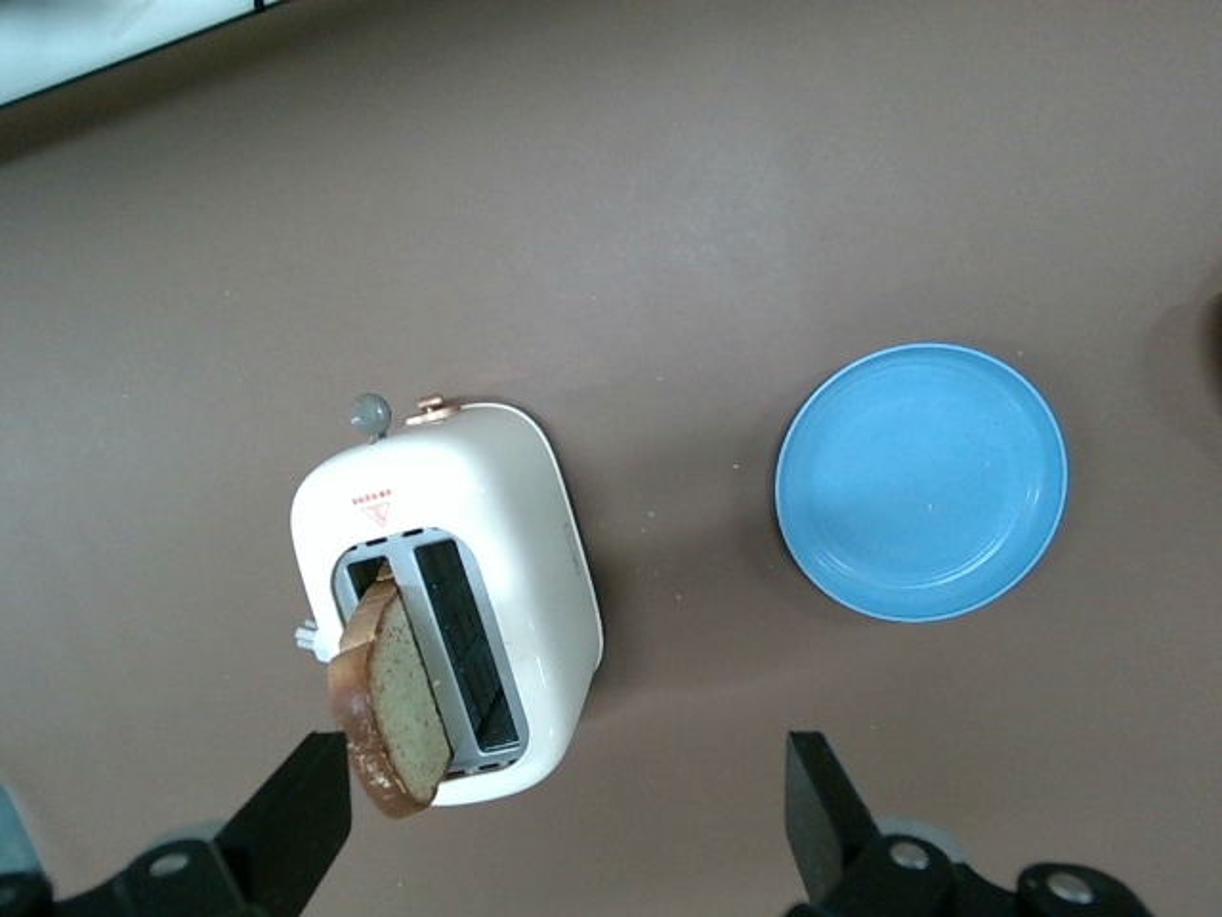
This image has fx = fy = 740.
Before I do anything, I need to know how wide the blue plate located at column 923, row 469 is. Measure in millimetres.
200
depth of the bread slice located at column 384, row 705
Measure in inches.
14.4
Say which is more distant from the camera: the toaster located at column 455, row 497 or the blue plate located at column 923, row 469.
blue plate
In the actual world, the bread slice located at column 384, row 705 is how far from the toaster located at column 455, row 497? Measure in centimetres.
11.2
